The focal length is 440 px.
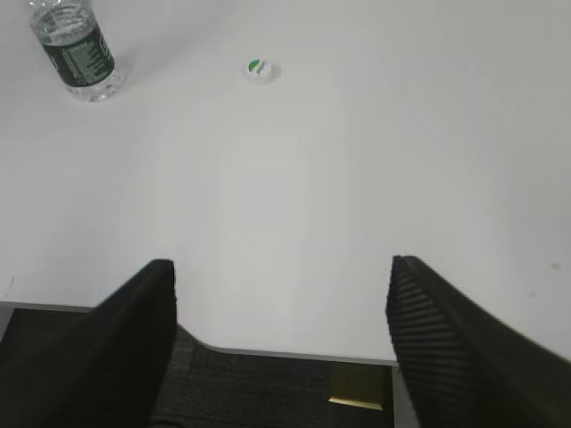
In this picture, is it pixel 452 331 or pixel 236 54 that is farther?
pixel 236 54

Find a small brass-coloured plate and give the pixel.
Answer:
[357, 389]

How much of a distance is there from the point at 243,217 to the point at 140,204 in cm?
8.9

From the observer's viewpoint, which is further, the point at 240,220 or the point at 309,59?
the point at 309,59

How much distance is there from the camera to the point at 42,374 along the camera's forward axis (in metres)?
0.069

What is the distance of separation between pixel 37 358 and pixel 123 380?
1.7cm

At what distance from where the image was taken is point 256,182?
1.238 ft

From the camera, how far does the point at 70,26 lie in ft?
1.337

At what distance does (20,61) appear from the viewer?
1.511 ft

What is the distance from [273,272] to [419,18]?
0.328 metres

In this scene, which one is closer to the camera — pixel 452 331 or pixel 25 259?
pixel 452 331

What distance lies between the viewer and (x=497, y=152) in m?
0.382

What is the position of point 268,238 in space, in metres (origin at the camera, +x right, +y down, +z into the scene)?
(-0.015, 0.033, 0.348)

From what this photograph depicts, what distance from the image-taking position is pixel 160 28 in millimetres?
484

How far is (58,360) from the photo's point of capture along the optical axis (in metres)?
0.073

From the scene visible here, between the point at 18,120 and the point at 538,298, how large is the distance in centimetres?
46.8

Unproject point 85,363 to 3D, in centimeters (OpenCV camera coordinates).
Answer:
(-3.3, 2.7, 7.2)

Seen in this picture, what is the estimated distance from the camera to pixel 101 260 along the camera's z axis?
1.121 ft
